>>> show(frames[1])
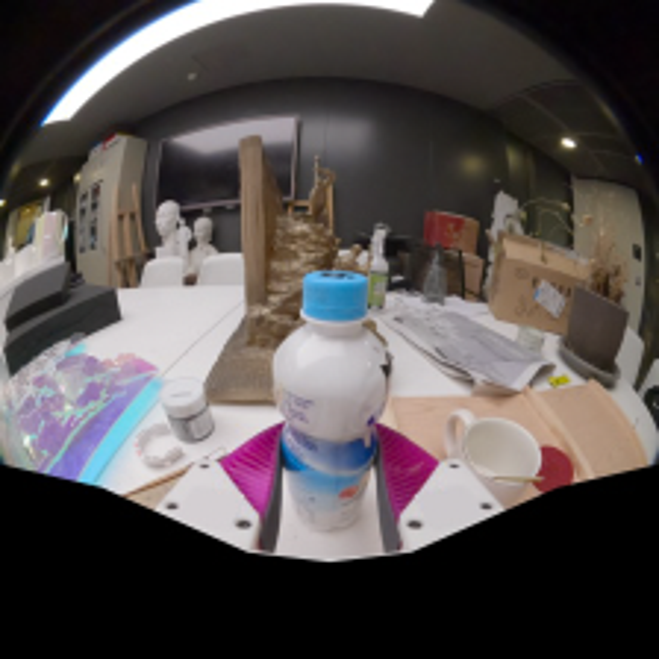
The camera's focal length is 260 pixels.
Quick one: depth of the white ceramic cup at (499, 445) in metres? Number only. 0.193
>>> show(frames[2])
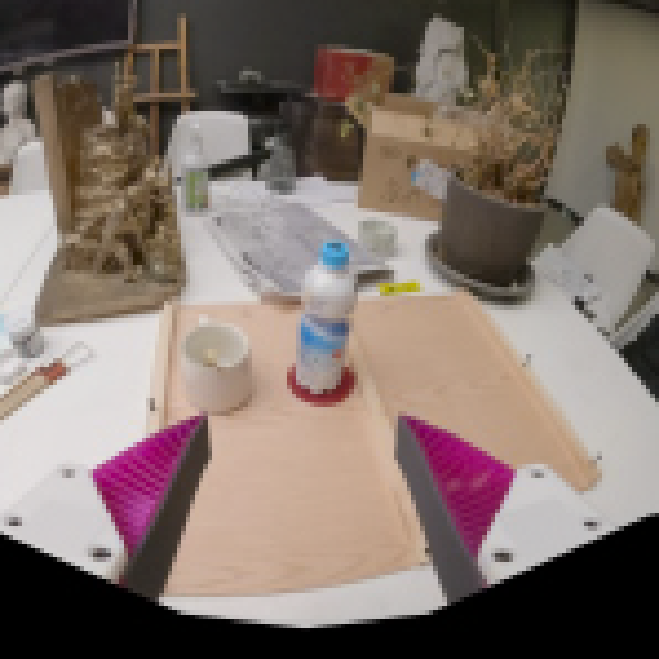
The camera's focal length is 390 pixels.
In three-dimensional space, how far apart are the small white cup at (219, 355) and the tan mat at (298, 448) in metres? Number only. 0.169
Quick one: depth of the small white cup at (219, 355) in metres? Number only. 0.514
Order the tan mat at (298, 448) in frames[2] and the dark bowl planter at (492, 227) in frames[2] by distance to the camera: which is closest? tan mat
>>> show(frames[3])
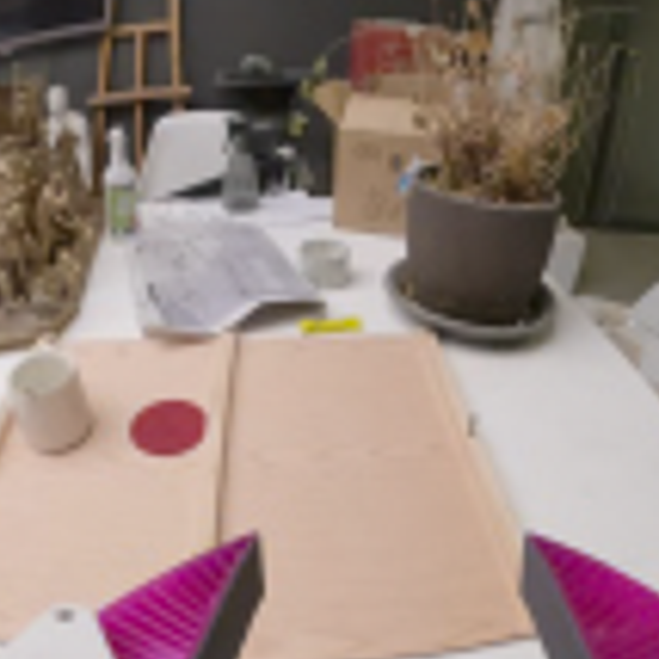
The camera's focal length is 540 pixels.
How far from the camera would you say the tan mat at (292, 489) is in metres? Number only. 0.516
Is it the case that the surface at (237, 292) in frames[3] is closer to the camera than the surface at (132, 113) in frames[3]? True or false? True
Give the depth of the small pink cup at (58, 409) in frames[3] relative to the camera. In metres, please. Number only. 0.518
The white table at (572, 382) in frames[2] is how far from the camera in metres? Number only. 0.586
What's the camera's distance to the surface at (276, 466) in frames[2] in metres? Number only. 0.425
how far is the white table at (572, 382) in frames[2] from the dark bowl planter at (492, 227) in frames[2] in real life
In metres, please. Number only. 0.328
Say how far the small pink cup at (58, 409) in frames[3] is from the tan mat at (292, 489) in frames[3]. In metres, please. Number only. 0.264
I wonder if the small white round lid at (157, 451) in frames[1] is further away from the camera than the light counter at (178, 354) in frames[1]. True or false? False
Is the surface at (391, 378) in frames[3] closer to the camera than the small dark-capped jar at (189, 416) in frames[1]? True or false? False
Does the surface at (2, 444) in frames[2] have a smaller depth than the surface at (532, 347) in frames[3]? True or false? True
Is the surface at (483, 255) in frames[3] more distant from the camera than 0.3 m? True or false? True
